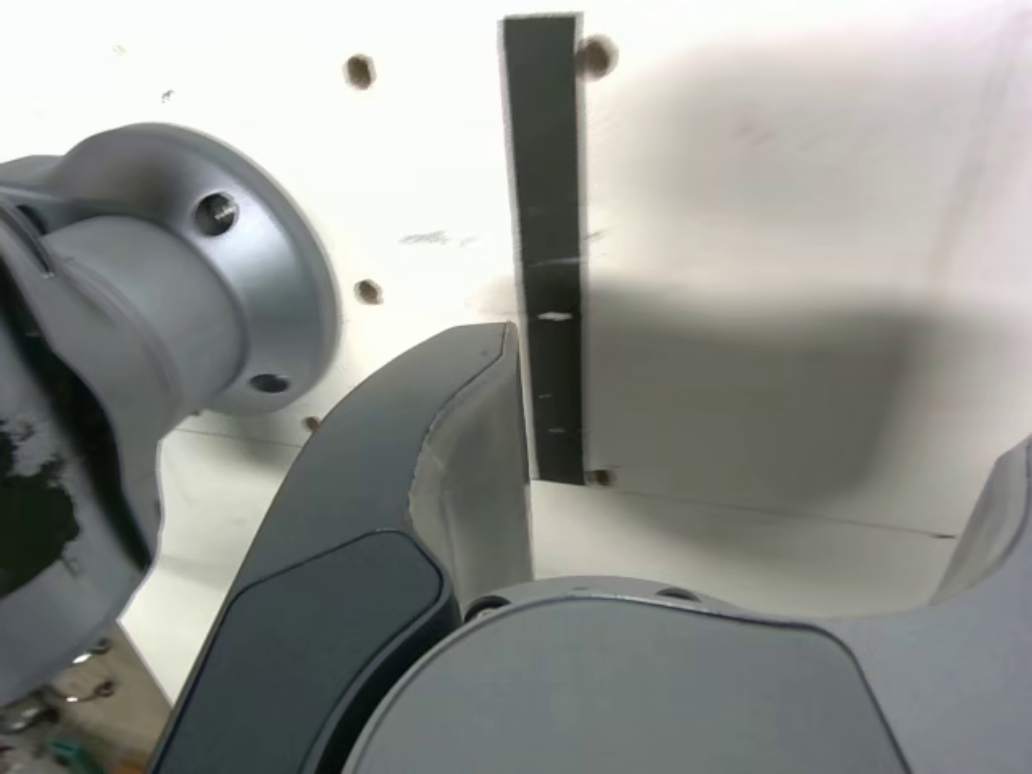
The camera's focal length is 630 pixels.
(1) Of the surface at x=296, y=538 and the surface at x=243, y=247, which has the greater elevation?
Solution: The surface at x=296, y=538
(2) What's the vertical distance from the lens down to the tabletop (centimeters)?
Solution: 17.1 cm
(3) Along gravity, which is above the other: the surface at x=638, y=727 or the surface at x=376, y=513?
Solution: The surface at x=638, y=727
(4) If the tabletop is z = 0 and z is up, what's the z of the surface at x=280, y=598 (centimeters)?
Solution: 13.5 cm
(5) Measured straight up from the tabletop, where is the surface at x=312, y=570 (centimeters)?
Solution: 13.1 cm
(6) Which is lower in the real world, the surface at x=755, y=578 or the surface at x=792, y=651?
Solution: The surface at x=755, y=578
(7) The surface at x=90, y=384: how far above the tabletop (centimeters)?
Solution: 7.8 cm
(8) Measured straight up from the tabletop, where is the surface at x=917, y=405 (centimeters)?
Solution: 0.0 cm
